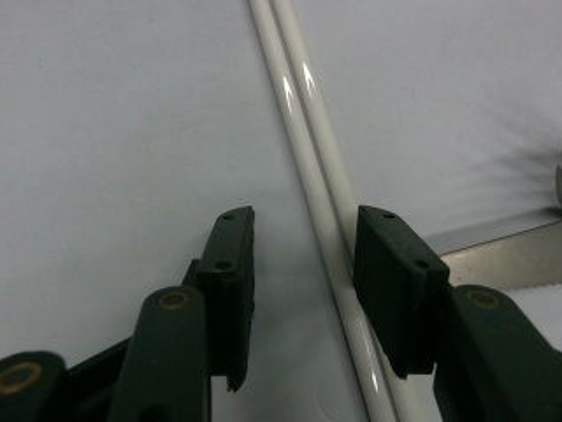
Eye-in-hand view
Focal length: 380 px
What's the distance from my viewpoint to the chopsticks seen at (317, 167)? In centimetres, please. Number only.
11.1
What is the distance between the camera and the knife seen at (538, 252)? In centimetres, please. Number only.
11.5
Let me know the depth of the spot at pixel (30, 266). In centimetres, please. Number only.
9.9
What depth would a depth sensor at the camera report for the spot at pixel (373, 148)? In centimetres, please. Number only.
11.5
Estimate the distance between the camera and the spot at pixel (158, 271). In centimetres, please. Number only.
10.5
What's the distance to the spot at pixel (541, 201) from the camera position? In centimetres, please. Number only.
12.3
Looking at this photo, what's the depth of the spot at pixel (283, 106)? In centimetres, please. Number only.
11.0
